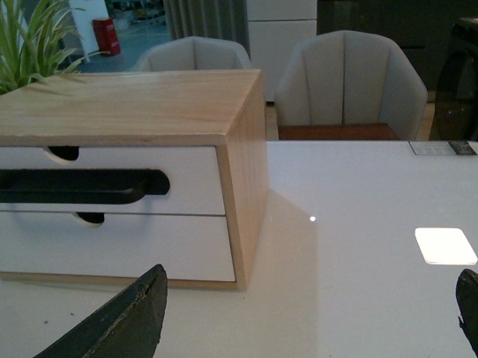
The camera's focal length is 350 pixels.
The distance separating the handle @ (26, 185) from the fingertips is 37.0 cm.
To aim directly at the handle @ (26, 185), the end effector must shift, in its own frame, down.
